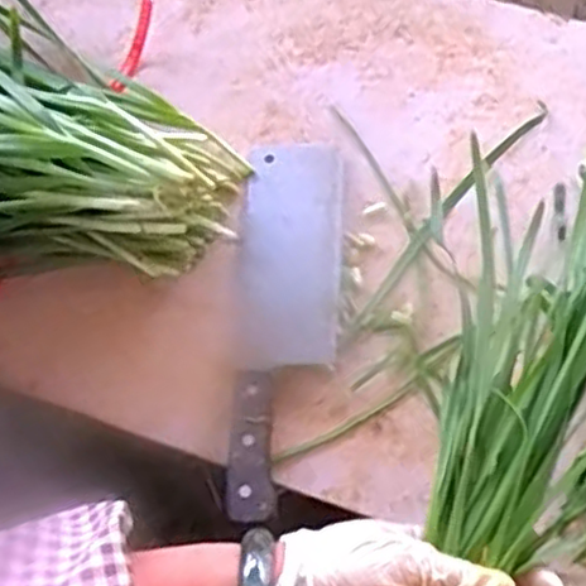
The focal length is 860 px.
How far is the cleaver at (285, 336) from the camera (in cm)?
54.7
